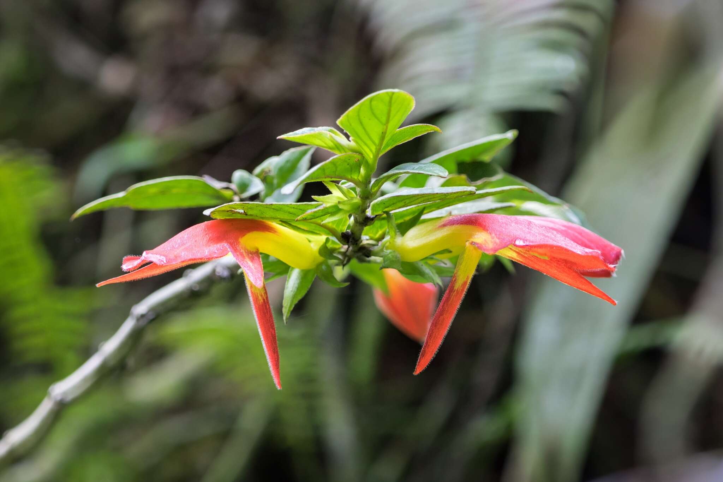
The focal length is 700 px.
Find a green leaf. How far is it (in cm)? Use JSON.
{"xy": [162, 196], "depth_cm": 20.5}
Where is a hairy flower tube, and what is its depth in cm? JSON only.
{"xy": [513, 244], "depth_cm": 17.0}
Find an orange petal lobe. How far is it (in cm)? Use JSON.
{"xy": [264, 316], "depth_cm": 17.5}
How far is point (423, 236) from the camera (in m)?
0.183
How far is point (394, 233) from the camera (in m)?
0.179
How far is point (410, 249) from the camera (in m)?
0.183
